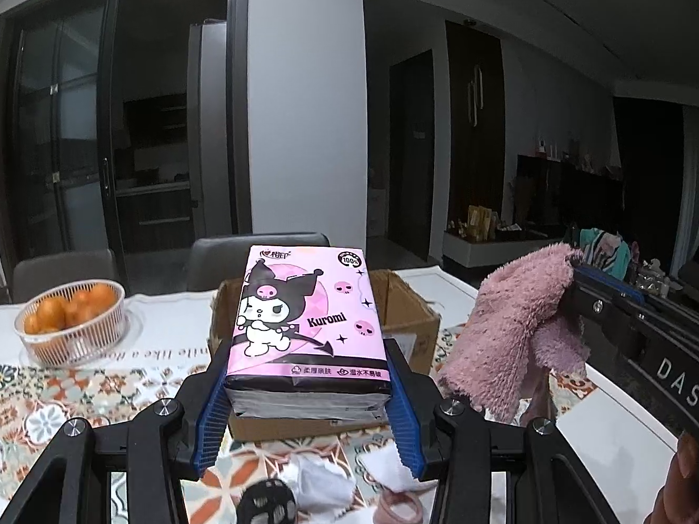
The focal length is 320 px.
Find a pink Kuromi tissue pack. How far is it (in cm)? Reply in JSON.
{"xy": [306, 321], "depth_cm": 10.7}
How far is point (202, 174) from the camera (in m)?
1.580
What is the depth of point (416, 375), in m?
0.092
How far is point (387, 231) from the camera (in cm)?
377.8
